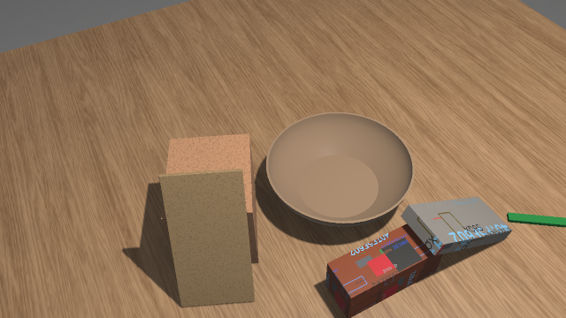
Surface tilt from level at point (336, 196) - 0 deg
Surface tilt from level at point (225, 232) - 66 deg
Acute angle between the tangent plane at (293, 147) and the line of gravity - 42 deg
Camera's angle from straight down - 42 deg
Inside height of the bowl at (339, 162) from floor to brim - 4.0 cm
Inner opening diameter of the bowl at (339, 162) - 16.0 cm
